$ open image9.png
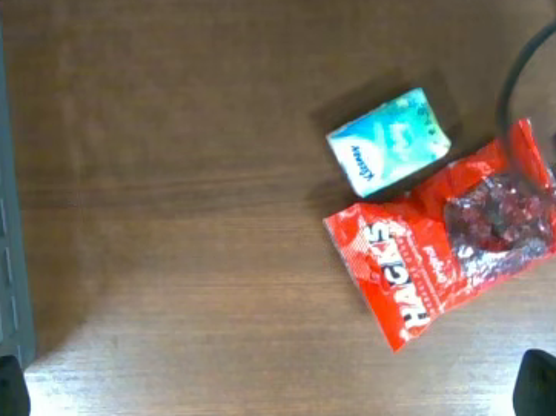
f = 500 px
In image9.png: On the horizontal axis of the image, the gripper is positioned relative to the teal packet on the left.
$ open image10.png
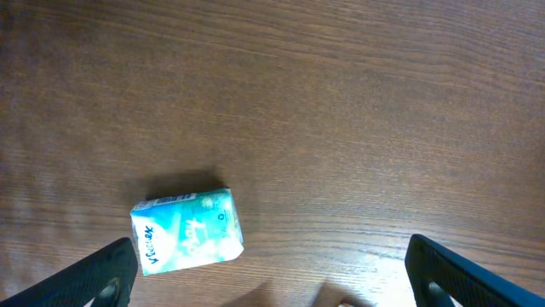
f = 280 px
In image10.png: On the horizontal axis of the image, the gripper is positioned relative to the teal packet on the right.
